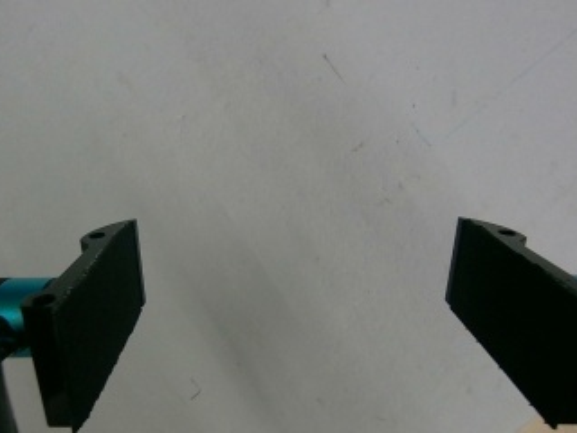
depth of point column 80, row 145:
16.3 centimeters
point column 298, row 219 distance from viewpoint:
17.4 centimeters
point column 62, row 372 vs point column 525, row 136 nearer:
point column 62, row 372
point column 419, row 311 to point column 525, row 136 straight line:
9.8 centimeters
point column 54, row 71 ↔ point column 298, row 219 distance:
12.6 centimeters
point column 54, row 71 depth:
16.4 centimeters
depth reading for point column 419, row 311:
17.9 centimeters
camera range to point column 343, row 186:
17.9 centimeters
